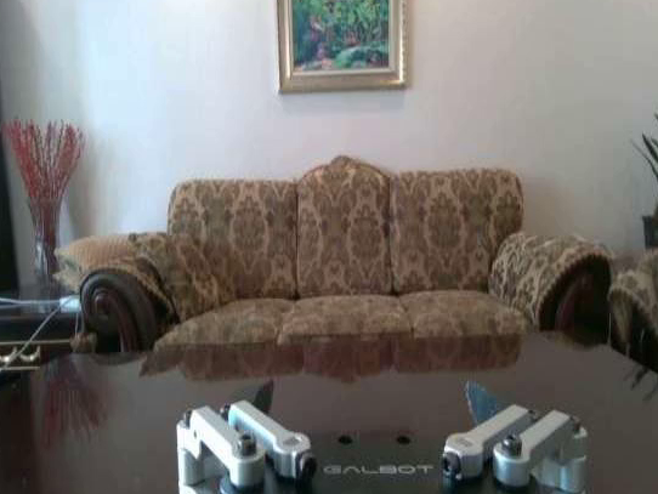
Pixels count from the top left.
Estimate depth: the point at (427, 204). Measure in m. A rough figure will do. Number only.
2.2

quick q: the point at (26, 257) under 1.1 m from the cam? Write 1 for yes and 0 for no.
0

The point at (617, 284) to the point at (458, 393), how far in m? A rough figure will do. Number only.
1.0

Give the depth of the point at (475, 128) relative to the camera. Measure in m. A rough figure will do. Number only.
2.5

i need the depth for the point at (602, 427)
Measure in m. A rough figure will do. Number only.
0.7

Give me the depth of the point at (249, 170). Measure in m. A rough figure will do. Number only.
2.6

